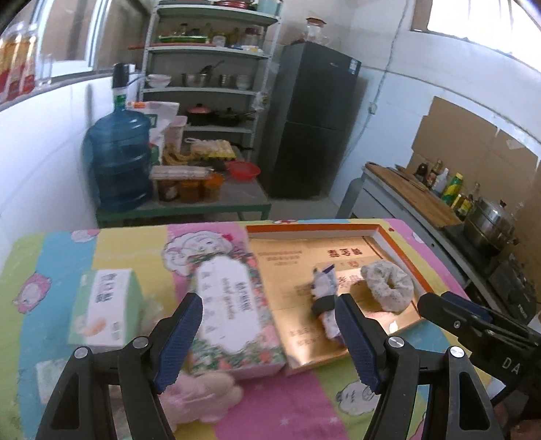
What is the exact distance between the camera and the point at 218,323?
187mm

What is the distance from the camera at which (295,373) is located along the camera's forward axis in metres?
0.20

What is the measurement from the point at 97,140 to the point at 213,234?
2.277ft

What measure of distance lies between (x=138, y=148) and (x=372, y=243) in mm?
864

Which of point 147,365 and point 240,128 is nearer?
point 147,365

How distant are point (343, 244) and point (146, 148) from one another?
82.3cm

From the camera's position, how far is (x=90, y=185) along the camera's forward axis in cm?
69.2

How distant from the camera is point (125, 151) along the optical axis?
712 mm

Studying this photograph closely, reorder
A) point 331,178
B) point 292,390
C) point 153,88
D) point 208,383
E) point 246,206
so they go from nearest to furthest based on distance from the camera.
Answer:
1. point 208,383
2. point 292,390
3. point 246,206
4. point 153,88
5. point 331,178

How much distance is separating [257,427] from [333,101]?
2.08m

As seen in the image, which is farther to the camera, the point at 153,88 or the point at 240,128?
the point at 240,128

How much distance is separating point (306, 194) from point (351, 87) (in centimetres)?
116.3

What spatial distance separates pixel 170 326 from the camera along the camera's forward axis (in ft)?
0.26

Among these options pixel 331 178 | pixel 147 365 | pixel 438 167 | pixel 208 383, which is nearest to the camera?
pixel 147 365

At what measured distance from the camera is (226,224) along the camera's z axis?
0.40m

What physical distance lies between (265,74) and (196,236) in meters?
1.72

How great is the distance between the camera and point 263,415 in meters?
0.16

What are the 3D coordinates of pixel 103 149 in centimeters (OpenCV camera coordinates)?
(-63.2, -28.4, 65.5)

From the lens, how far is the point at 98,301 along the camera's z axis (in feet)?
0.52

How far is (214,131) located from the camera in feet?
5.89

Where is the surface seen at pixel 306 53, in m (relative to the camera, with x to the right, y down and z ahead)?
(0.279, -1.311, 1.395)

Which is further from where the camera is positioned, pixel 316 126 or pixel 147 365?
pixel 316 126

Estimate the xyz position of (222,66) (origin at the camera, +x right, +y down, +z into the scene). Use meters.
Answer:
(-0.438, -1.427, 1.702)
